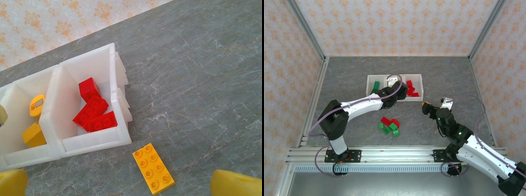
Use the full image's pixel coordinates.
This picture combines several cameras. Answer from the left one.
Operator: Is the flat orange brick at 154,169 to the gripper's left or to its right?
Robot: Right.
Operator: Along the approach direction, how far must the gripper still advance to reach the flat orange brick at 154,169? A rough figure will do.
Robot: About 5in.
